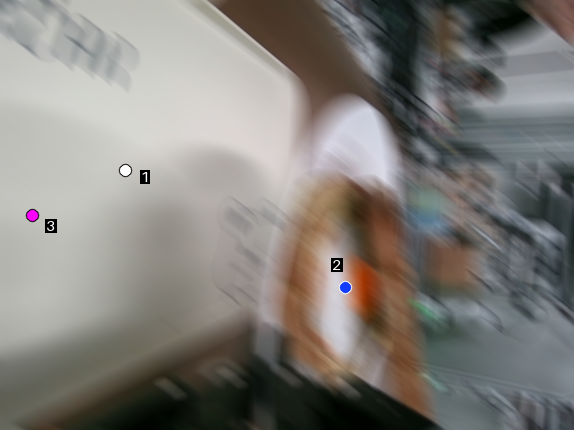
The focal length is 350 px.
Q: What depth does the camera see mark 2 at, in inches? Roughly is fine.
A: Estimated at 8 inches.
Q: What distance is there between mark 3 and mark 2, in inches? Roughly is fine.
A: ~7 inches
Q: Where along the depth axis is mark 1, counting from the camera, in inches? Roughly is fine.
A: That's 9 inches.
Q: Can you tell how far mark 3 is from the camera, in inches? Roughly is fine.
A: About 7 inches from the camera.
